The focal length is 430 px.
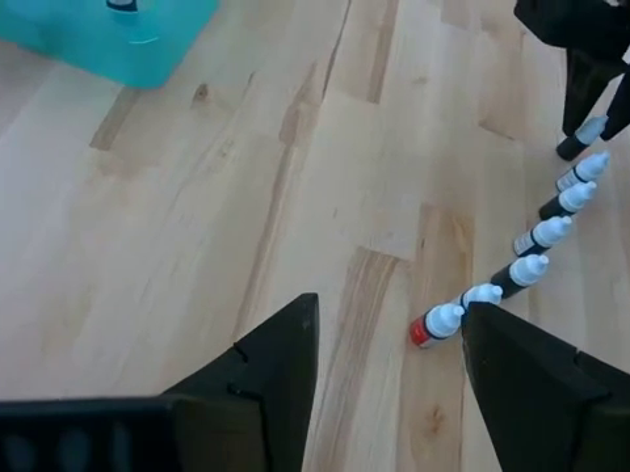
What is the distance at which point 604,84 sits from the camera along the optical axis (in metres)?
0.283

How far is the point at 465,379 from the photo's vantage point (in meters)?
0.251

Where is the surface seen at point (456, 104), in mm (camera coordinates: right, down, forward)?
(121, -113, 354)

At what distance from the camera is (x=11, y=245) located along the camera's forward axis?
0.242 m

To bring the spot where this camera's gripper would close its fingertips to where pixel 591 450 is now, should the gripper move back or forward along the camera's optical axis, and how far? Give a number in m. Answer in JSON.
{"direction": "back", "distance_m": 0.053}

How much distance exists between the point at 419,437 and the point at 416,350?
0.048m

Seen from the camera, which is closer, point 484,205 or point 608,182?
point 484,205

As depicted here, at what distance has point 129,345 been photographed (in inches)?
9.03

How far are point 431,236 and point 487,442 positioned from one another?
5.26 inches

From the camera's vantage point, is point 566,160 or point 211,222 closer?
point 211,222

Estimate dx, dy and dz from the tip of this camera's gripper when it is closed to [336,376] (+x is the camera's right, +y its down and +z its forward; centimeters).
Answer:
(-0.8, 6.0, 13.1)

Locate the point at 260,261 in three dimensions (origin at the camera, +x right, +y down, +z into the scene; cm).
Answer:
(-3.2, 1.6, 26.2)

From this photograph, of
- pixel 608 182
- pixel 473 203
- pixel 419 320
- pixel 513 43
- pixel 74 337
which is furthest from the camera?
pixel 513 43

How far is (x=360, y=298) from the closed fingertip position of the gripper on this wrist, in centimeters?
15.6

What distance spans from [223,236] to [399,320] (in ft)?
0.393

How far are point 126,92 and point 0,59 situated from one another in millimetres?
77

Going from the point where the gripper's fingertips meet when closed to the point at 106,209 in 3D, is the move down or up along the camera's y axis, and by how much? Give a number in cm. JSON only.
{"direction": "up", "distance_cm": 3.6}

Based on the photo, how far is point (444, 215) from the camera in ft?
0.987

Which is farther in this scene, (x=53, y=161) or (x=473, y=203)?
(x=473, y=203)

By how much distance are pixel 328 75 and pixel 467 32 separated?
0.166 meters

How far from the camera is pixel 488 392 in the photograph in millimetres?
86

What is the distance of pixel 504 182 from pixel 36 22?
0.334m

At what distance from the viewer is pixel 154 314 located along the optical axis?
239mm

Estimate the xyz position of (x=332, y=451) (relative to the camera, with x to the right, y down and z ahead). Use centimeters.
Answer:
(1.0, 11.4, 22.2)

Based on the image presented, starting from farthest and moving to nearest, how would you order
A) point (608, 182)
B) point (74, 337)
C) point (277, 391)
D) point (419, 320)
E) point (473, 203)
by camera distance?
1. point (608, 182)
2. point (473, 203)
3. point (419, 320)
4. point (74, 337)
5. point (277, 391)

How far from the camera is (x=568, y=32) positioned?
24.9 centimetres

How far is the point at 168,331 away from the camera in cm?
23.6
